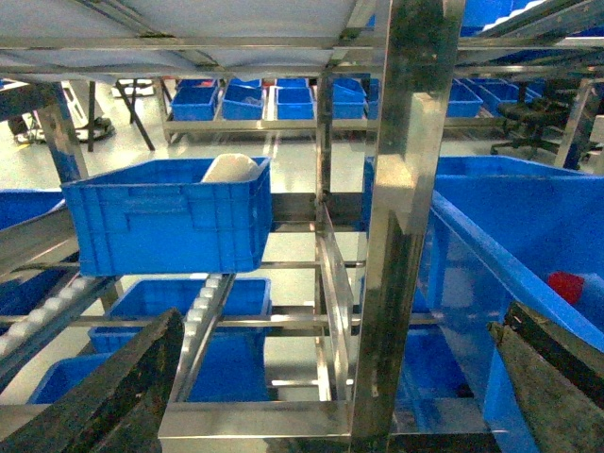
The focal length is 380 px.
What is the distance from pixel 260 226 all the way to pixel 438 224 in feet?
1.21

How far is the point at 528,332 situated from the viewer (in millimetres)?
90

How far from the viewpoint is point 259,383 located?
91.4 cm

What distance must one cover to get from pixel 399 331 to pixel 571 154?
3.139ft

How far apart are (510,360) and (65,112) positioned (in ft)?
3.53

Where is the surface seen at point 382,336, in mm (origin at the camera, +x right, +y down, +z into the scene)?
(54, 78, 300)

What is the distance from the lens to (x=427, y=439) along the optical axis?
354 millimetres

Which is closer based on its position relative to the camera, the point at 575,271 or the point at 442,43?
the point at 442,43

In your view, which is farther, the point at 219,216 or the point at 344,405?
the point at 219,216

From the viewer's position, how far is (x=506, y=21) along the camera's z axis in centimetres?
46.1

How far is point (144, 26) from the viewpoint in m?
0.36

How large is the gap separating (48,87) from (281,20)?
770 mm

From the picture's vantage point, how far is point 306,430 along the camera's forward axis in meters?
0.36

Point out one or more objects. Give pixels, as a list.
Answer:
- steel shelf post (401,237)

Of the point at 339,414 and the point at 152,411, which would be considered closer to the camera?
the point at 152,411

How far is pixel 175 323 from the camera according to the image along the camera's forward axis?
3.70 inches

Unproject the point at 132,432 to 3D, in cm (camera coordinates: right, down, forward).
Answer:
(-3.6, 3.9, 7.6)

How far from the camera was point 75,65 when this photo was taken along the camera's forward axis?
1.913ft
